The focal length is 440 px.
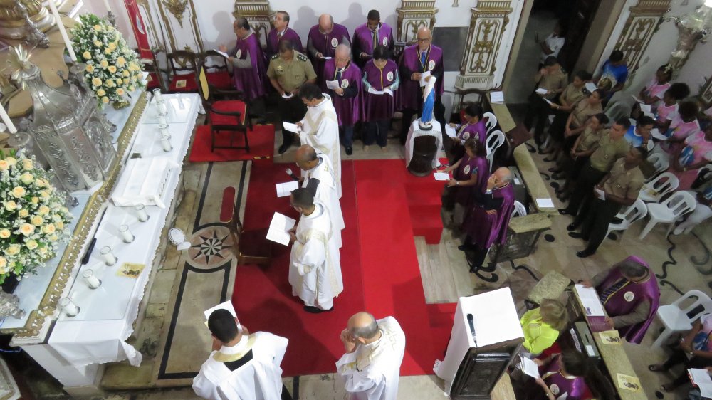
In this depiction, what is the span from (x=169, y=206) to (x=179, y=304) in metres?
1.07

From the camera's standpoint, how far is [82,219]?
151 inches

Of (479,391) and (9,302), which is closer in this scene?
(9,302)

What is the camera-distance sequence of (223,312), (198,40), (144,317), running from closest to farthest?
(223,312), (144,317), (198,40)

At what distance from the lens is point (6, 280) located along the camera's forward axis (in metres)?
3.39

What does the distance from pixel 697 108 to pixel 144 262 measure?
24.2 ft

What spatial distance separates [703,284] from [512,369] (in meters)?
3.38

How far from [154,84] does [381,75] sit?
3.74 m

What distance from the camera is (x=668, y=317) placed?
16.5 feet

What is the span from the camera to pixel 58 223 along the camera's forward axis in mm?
3328

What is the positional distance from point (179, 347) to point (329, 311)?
156 cm

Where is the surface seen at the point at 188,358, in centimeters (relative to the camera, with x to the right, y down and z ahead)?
(-167, 158, 443)

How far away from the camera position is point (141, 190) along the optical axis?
4.24 meters

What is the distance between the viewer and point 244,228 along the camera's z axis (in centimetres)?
555

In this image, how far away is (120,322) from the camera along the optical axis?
11.6 ft

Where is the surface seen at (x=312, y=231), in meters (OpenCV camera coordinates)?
(-0.39, 0.28, 3.98)

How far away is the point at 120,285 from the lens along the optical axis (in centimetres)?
375

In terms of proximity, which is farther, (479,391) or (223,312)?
(479,391)

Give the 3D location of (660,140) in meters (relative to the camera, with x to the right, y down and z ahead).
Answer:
(4.64, -0.91, 6.79)

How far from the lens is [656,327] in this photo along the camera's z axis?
214 inches

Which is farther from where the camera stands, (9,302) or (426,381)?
(426,381)

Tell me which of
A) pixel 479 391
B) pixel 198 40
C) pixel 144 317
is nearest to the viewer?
pixel 479 391

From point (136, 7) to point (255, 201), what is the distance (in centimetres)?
348
